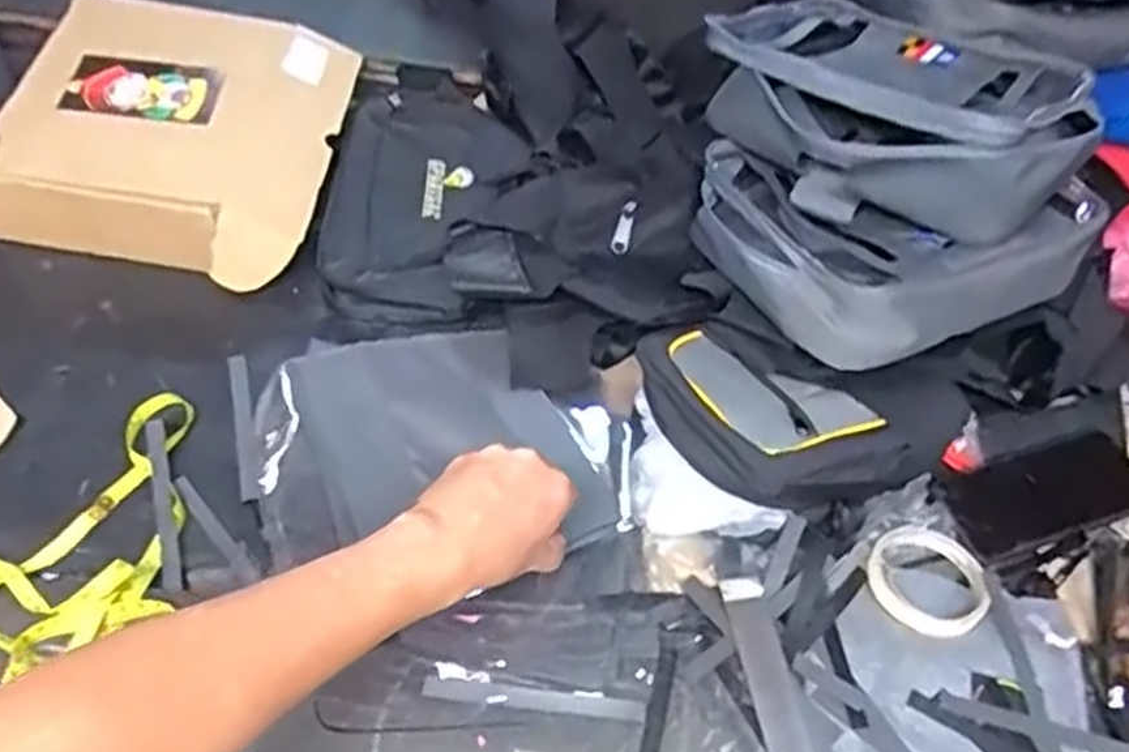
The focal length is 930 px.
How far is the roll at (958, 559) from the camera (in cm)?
67.4
